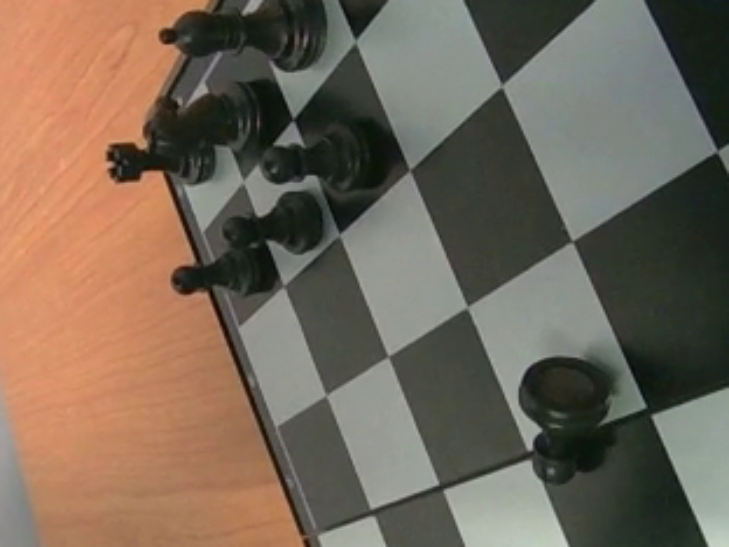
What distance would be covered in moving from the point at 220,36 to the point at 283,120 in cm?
3.5

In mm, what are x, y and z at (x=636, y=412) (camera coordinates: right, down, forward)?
(47, 24, 159)

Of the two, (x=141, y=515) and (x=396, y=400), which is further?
(x=141, y=515)

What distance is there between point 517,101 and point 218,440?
205mm

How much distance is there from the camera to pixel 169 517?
1.266 feet

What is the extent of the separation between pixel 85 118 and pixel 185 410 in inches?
5.08

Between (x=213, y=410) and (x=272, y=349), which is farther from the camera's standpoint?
(x=213, y=410)

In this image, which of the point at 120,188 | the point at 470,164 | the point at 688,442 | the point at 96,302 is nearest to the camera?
the point at 688,442

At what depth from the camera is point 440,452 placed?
204 mm

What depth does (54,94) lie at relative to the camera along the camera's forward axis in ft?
1.32

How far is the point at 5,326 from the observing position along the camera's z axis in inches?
21.34

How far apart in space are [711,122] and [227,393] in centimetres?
21.6

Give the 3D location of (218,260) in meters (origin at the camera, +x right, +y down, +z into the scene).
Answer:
(-0.040, -0.003, 0.251)

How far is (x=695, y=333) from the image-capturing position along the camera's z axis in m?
0.15

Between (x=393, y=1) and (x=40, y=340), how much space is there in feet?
1.19

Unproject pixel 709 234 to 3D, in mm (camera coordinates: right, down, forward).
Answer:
(52, -6, 144)

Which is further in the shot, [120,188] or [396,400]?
[120,188]

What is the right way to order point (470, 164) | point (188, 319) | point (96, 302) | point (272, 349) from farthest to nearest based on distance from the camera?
point (96, 302)
point (188, 319)
point (272, 349)
point (470, 164)

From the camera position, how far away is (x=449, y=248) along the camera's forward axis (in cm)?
19.1

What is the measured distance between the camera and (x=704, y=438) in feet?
0.49

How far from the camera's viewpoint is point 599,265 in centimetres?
16.1

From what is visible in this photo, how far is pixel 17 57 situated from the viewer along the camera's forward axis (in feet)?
1.42

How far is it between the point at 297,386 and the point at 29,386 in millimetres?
331
